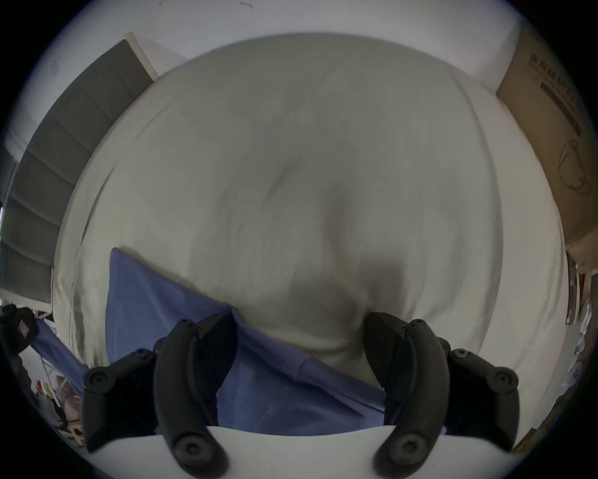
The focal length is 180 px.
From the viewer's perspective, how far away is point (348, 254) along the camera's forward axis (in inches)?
3.74

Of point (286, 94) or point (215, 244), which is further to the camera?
point (286, 94)

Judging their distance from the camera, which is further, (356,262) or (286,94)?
(286,94)

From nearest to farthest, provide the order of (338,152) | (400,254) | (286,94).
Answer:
1. (400,254)
2. (338,152)
3. (286,94)

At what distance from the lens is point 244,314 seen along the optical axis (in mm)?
95

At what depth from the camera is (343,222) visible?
101 millimetres

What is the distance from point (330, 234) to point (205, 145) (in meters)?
0.14

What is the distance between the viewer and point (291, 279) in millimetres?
95

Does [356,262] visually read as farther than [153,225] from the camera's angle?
No

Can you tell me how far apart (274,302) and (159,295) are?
91 millimetres

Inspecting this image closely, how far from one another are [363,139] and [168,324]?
197 millimetres

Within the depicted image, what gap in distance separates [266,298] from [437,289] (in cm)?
10.4

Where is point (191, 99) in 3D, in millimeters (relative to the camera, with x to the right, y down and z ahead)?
(-167, -217, 183)

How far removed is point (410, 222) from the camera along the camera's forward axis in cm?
9.6

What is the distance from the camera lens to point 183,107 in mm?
177

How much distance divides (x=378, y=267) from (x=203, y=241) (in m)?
0.11

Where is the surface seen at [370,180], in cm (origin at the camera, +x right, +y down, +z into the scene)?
(4.7, -3.9, 10.7)

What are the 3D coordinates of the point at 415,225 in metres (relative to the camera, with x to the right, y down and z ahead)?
(0.073, -0.009, 0.095)

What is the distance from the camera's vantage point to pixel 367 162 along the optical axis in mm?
111

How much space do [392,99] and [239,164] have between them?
0.572ft

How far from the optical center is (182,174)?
0.428 feet

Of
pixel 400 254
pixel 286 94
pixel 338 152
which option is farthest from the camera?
pixel 286 94

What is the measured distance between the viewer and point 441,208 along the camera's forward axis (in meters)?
0.10
